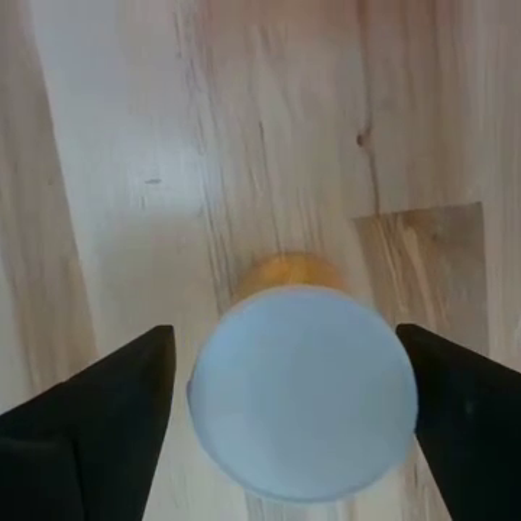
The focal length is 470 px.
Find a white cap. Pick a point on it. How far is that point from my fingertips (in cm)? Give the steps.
Where the fingertips would meet: pixel (289, 346), depth ≈ 11.0 cm
White cap: pixel (303, 391), depth ≈ 8.7 cm
Forward = object depth - fingertip depth = 8.7 - 11.0 = -2.3 cm
Right of the fingertips ≈ 0.0 cm
Down from the fingertips ≈ 0.5 cm
Straight-line distance = √(forward² + right² + down²) = √((-2.3)² + 0.0² + 0.5²) = 2.4 cm
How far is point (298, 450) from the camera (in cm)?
8.9
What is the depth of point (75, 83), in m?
0.145
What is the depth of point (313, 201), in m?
0.148
